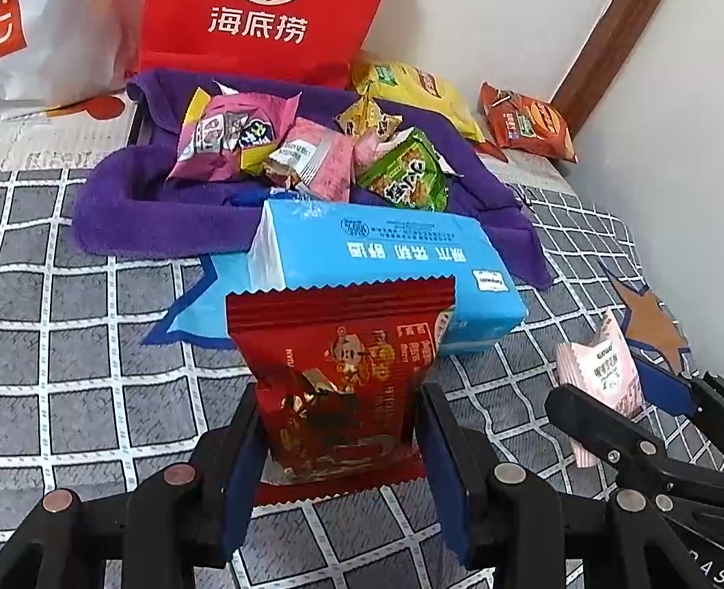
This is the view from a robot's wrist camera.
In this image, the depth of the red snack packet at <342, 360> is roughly 101 millimeters.
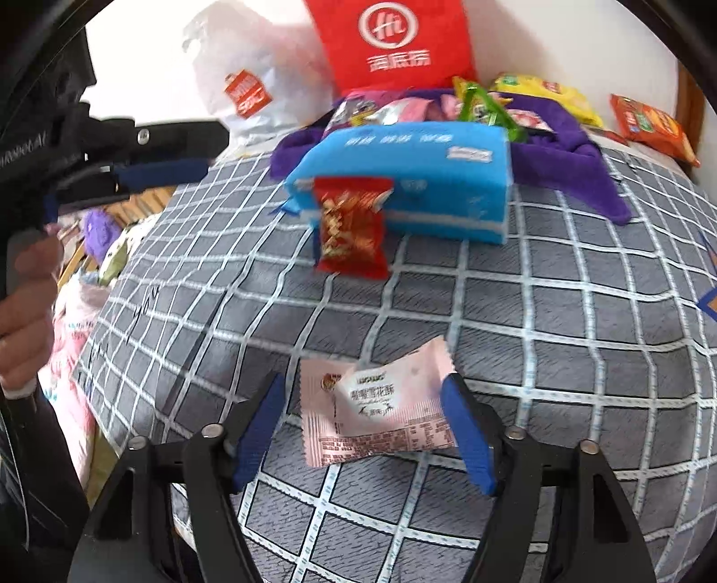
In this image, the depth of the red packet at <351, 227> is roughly 164 millimeters.
